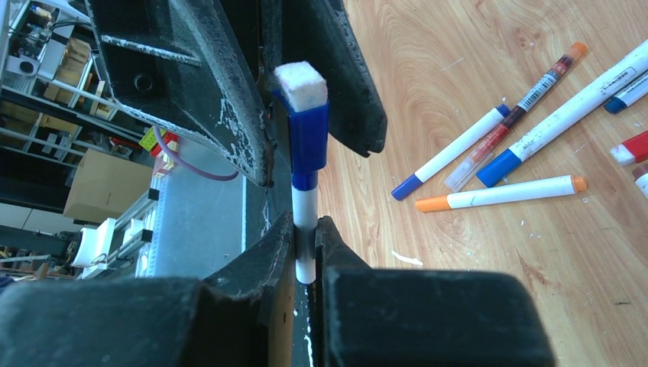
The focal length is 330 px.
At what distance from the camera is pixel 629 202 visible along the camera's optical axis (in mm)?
201

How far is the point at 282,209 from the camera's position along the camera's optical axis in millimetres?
448

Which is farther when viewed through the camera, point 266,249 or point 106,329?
point 266,249

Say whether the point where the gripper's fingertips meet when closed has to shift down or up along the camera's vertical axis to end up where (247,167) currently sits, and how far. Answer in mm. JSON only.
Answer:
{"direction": "up", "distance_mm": 21}

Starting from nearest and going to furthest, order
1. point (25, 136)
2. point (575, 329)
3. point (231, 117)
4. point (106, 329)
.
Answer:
point (106, 329) < point (231, 117) < point (575, 329) < point (25, 136)

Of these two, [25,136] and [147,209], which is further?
[25,136]

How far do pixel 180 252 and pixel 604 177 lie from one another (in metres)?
0.643

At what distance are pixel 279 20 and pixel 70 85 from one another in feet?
15.540

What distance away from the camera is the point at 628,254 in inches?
7.67

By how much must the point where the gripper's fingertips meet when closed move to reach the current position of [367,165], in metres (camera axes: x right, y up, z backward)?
(0.058, 0.036, -0.216)

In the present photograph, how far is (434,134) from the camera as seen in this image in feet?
1.035

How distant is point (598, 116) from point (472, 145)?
8.6cm

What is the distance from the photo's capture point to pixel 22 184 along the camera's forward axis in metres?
3.785

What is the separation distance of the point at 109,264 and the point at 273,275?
1.007 m

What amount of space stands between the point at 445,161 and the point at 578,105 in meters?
0.101

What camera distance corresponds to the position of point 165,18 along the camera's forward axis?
9.9cm

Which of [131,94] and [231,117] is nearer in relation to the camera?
[231,117]

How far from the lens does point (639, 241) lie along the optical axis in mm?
193

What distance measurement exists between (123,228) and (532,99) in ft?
3.357

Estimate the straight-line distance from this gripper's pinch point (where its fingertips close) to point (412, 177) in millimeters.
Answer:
183

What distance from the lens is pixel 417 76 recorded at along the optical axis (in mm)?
352

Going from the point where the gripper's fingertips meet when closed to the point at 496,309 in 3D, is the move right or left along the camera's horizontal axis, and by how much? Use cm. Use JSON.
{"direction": "right", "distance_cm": 2.3}

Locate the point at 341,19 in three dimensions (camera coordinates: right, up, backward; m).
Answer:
(0.007, 0.050, -0.102)

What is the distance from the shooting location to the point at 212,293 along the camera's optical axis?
0.036 m

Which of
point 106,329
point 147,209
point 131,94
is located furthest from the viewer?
point 147,209

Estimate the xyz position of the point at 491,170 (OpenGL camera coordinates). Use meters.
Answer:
(0.133, 0.008, -0.253)

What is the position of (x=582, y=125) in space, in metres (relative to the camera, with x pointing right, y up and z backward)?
(0.187, 0.040, -0.231)
